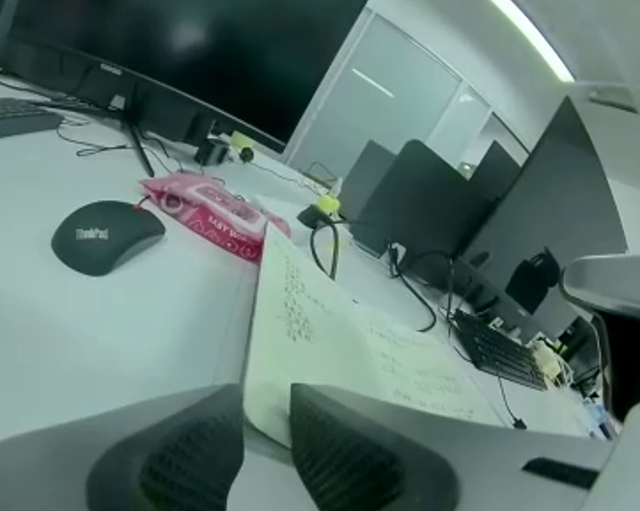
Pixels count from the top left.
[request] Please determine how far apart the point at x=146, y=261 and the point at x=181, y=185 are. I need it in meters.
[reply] ~0.130 m
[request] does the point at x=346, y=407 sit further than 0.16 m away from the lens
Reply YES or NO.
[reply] NO
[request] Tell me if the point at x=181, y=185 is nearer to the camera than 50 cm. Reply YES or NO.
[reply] YES
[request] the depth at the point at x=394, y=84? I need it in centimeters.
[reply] 278.2 cm from the camera.
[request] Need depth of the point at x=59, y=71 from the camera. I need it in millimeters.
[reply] Looks like 297 mm.
